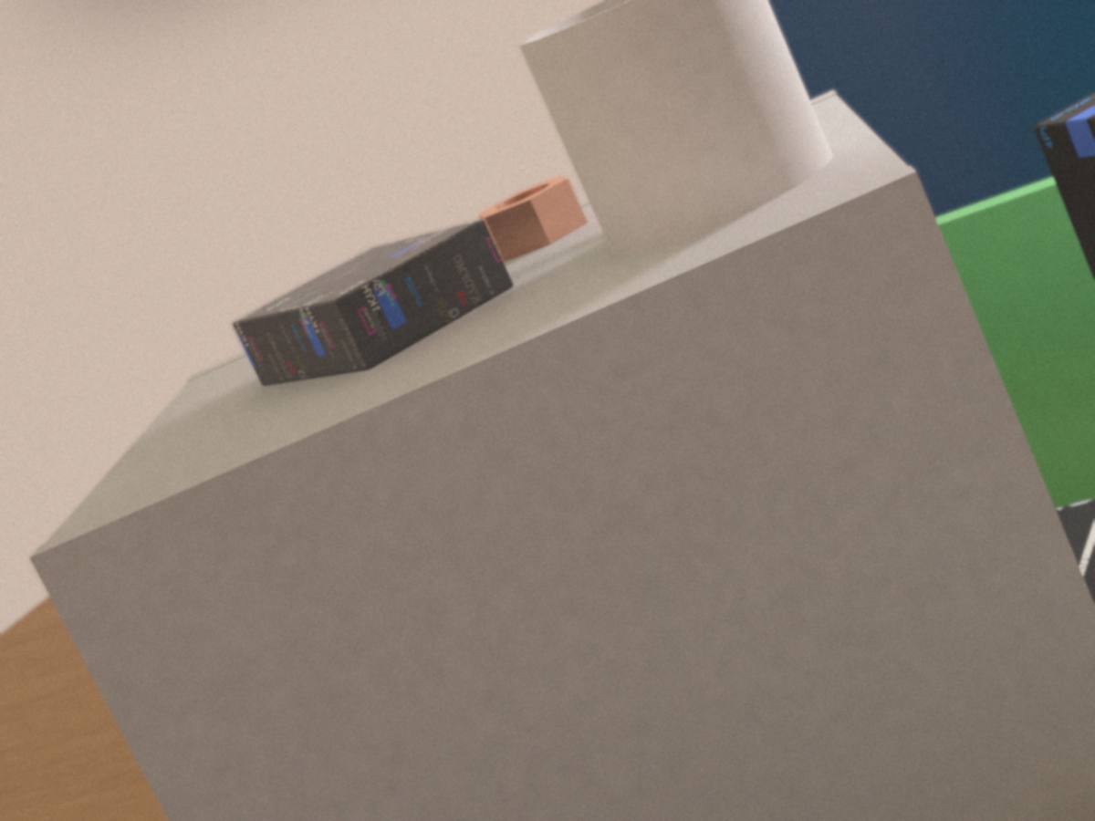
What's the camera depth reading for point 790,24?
194.6 centimetres
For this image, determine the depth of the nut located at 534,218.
85.1 centimetres
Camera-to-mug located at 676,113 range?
71.3 centimetres
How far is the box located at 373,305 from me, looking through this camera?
75.7 centimetres
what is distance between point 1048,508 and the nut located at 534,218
26.6 centimetres
